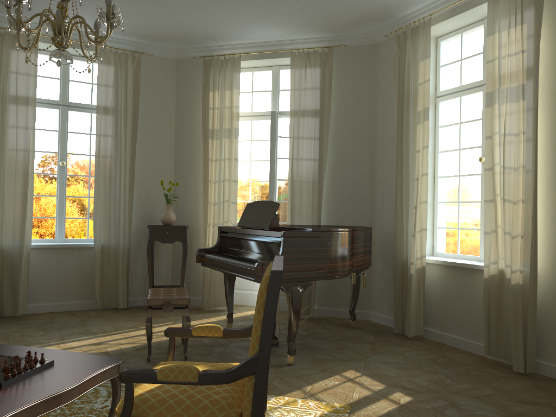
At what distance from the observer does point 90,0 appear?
208 inches

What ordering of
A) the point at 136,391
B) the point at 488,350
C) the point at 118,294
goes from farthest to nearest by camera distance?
the point at 118,294, the point at 488,350, the point at 136,391

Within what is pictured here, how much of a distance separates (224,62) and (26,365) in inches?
196

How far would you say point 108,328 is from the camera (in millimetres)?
5334

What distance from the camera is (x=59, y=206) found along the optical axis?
6.42m

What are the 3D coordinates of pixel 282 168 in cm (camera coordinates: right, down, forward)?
(6, -54, 651)

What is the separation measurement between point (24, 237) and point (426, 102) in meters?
4.85

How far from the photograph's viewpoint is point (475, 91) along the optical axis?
16.8 feet

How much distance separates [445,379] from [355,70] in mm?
3908

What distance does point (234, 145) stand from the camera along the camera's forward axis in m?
6.51

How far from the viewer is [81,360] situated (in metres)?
2.58

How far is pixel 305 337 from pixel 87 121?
417cm

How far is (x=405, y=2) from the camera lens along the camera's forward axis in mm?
5153

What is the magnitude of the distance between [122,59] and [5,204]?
235 cm

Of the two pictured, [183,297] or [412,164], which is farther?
[412,164]

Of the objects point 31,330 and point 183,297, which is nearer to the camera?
point 183,297

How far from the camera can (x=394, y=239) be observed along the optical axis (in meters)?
5.37

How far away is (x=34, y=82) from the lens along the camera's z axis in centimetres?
587

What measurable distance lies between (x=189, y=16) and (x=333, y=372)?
4241mm

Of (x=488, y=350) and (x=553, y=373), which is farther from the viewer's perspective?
(x=488, y=350)

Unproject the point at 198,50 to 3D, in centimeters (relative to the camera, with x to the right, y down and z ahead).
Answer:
(-110, -220, 673)

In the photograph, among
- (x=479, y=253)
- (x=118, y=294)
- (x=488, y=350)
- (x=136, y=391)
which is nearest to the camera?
(x=136, y=391)

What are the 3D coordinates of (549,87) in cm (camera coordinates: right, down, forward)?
(231, -103, 409)
